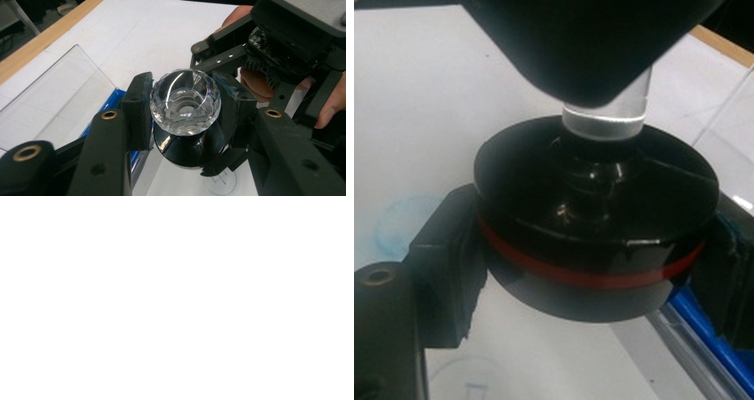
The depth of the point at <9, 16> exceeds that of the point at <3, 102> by 1.009 metres.
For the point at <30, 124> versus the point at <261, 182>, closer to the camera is the point at <261, 182>.
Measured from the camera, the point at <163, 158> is 0.224 metres away.
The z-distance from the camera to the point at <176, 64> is 0.324 metres.
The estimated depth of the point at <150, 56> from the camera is 0.344 metres.
